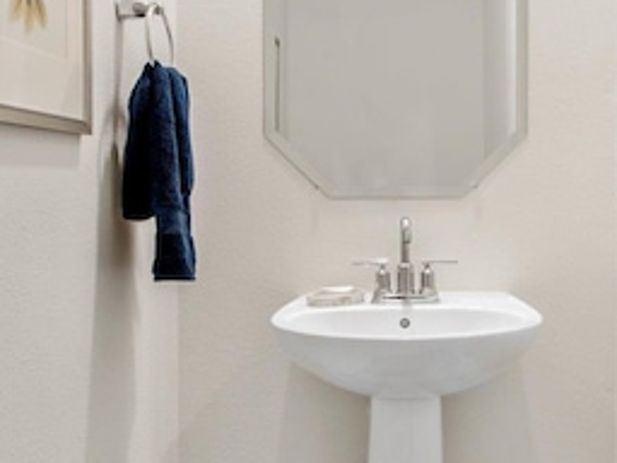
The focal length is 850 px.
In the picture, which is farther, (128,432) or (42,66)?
(128,432)

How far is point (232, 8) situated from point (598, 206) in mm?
963

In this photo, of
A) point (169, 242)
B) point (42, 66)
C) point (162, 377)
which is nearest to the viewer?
point (42, 66)

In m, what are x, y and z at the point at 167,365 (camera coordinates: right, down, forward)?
(-0.30, 0.29, 1.93)

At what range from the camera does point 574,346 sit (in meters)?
1.91

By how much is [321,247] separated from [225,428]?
476 millimetres

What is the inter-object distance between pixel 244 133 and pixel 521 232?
0.68 m

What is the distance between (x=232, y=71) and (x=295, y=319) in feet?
2.08

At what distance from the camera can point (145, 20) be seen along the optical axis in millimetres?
1758

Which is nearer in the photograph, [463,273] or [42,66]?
[42,66]

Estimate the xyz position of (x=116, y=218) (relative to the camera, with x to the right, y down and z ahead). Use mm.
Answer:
(-332, -24, 1577)

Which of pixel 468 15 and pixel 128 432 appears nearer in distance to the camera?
pixel 128 432

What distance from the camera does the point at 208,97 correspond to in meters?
2.00

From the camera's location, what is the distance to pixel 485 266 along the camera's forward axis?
1.94 m

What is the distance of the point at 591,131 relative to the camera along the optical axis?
1892mm

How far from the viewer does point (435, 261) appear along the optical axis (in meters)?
1.95

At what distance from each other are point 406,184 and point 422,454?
2.06 feet

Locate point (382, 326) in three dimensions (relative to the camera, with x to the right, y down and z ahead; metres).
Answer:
(0.16, 0.20, 1.76)

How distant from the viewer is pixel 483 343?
1.51 m

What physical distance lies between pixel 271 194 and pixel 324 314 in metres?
0.37

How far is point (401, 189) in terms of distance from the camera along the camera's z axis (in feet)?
6.46

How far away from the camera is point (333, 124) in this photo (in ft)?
6.51

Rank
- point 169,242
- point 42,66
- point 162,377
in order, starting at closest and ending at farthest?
point 42,66
point 169,242
point 162,377
